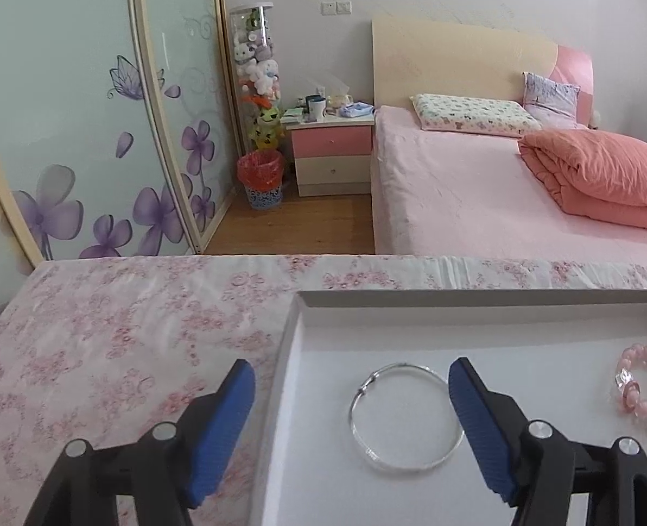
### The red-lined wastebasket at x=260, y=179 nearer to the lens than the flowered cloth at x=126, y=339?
Nope.

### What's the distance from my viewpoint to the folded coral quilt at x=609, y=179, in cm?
Its depth is about 74.1 cm.

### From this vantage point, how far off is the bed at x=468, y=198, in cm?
98.6 cm or so.

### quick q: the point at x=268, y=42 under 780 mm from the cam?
Nope.

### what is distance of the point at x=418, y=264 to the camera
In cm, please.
29.0 cm or so.

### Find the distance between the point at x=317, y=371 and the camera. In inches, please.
Around 8.3 in.

